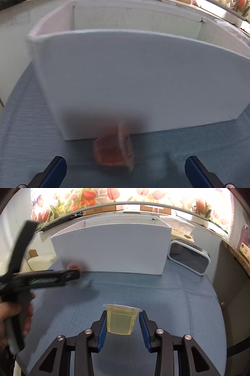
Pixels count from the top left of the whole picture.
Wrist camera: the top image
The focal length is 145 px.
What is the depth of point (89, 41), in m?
0.073
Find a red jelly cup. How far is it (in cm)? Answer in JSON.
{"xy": [114, 150], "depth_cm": 13.0}
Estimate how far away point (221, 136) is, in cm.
18.4
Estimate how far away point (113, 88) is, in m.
0.105
